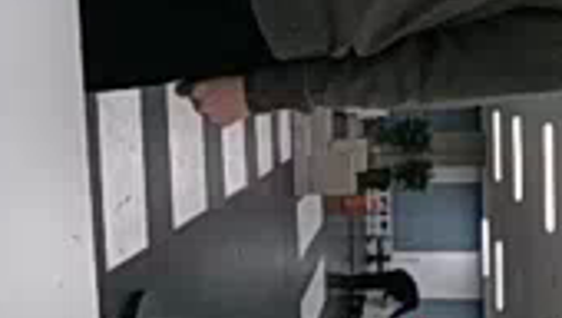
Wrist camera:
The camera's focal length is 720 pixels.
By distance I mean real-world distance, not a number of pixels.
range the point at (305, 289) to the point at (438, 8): 259.2 inches
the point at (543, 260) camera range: 350.7 inches
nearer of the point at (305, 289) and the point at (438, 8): the point at (438, 8)
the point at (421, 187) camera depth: 544.3 inches
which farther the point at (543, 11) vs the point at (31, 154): the point at (543, 11)
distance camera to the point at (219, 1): 32.1 inches
